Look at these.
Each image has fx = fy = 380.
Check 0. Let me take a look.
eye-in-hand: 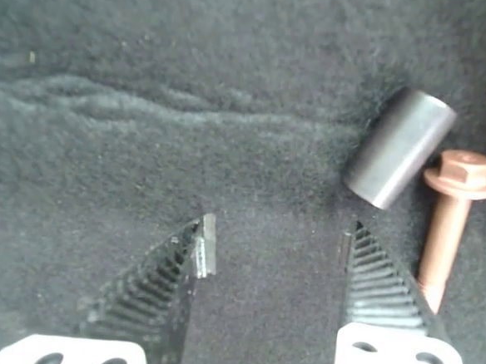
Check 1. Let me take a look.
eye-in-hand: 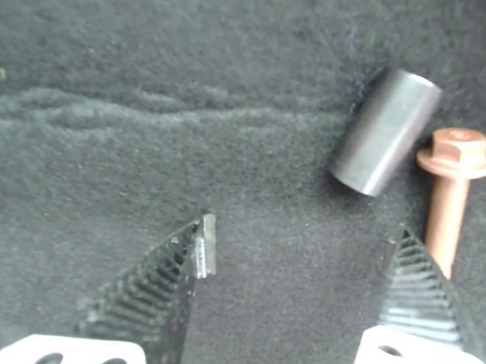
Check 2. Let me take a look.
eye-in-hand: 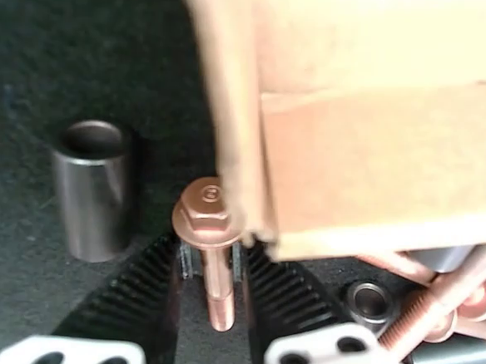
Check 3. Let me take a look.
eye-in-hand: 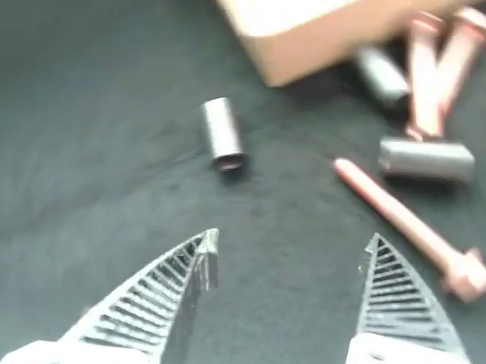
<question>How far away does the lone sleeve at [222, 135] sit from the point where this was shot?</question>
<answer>Maybe 19.7 centimetres.</answer>
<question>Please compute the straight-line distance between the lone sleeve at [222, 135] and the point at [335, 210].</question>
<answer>Close to 6.8 centimetres.</answer>
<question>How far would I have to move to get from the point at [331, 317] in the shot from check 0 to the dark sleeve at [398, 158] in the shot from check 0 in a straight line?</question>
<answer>It comes to 7.5 centimetres.</answer>
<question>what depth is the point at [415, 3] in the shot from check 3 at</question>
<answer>19.4 centimetres from the camera.</answer>
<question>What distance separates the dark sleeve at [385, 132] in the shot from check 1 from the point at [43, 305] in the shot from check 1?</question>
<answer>Close to 13.9 centimetres.</answer>
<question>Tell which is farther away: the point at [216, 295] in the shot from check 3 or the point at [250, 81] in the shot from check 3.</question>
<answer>The more distant is the point at [250, 81] in the shot from check 3.</answer>
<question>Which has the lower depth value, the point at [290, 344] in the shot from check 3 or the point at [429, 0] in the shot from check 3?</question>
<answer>I'd say the point at [290, 344] in the shot from check 3.</answer>
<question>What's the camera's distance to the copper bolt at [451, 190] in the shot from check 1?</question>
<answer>That's 12.6 centimetres.</answer>
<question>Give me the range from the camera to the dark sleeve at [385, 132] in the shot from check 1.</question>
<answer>It's 11.4 centimetres away.</answer>
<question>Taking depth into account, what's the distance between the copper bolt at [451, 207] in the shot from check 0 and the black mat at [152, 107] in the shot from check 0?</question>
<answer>That's roughly 10.8 centimetres.</answer>
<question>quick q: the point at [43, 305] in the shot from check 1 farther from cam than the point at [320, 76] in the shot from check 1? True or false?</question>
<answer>True.</answer>
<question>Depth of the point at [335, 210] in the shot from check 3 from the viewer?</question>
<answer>Depth: 18.0 centimetres.</answer>
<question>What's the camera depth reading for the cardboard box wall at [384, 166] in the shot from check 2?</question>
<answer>I'd estimate 8.1 centimetres.</answer>
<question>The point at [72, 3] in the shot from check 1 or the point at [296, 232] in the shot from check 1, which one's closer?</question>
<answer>The point at [72, 3] in the shot from check 1.</answer>
